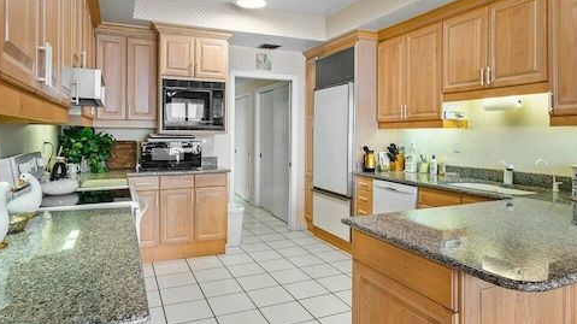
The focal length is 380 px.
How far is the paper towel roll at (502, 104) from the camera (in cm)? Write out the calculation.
Edges: (482, 105), (523, 102)
True span ≈ 32.0 cm
Span in pixels = √((523 − 482)² + (105 − 102)²) = 41 px
Depth = focal length × true span ÷ span in pixels = 380 × 32.0 ÷ 41 = 296.6 cm
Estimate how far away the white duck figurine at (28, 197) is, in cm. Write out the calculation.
Edges: (24, 172), (24, 214)
True span ≈ 18.4 cm
Span in pixels = 214 − 172 = 42 px
Depth = focal length × true span ÷ span in pixels = 380 × 18.4 ÷ 42 = 166.5 cm
